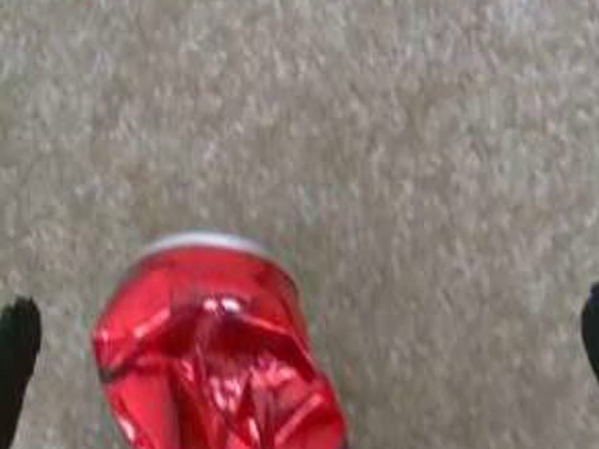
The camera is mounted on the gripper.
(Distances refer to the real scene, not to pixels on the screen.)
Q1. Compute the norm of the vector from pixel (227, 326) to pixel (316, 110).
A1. 98 mm

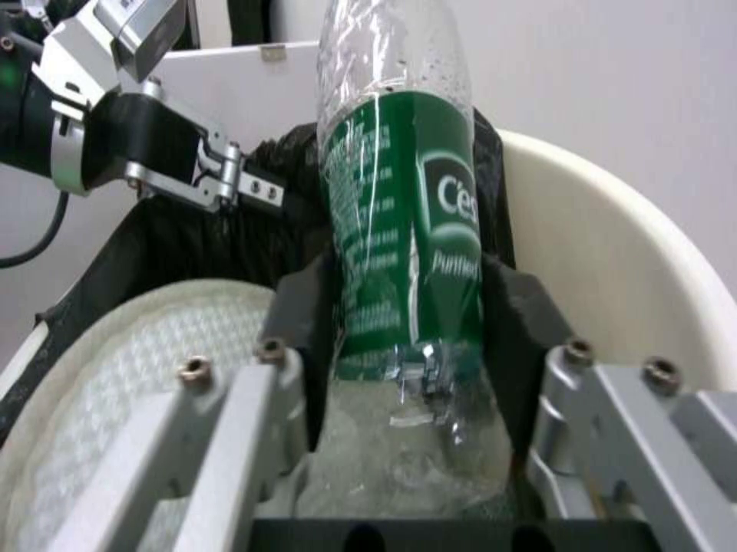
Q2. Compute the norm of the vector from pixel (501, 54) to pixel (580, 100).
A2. 120 mm

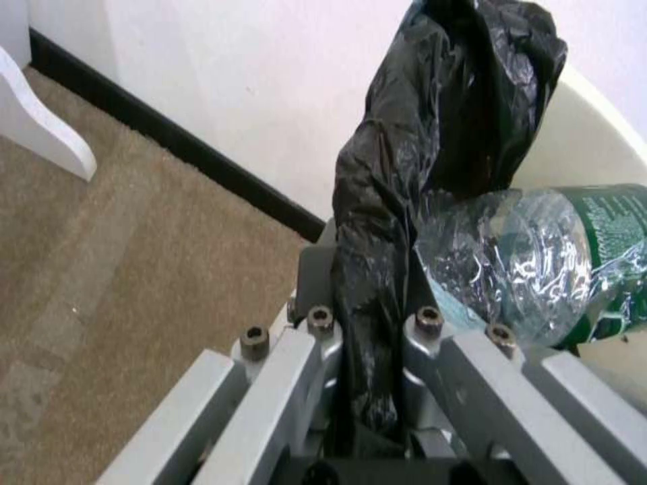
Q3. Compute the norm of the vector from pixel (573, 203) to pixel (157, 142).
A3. 606 mm

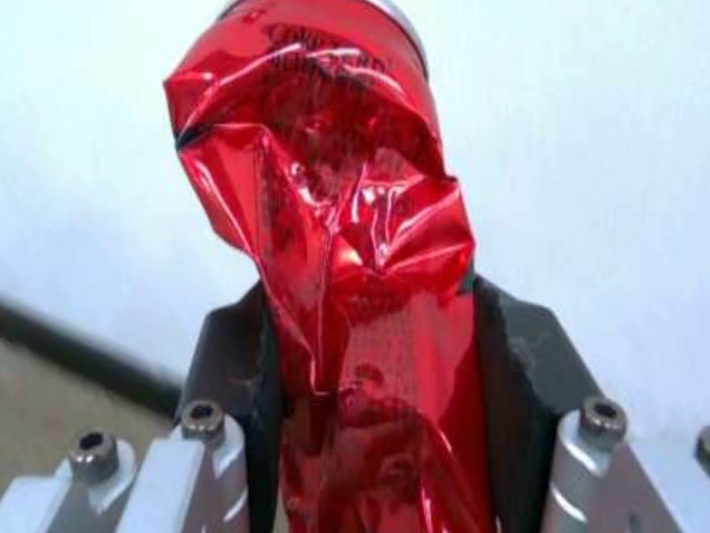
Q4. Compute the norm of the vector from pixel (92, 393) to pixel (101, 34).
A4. 320 mm

